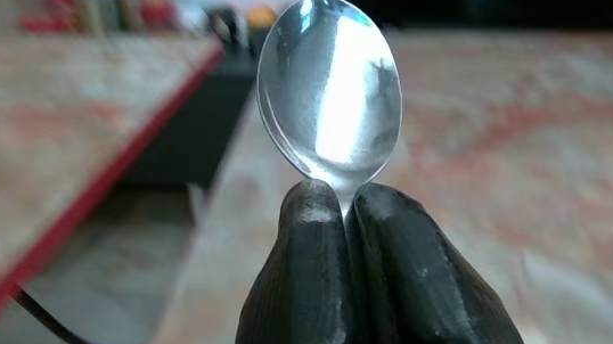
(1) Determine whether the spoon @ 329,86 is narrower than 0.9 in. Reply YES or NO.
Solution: NO
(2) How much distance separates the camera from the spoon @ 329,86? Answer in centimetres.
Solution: 12.2 cm
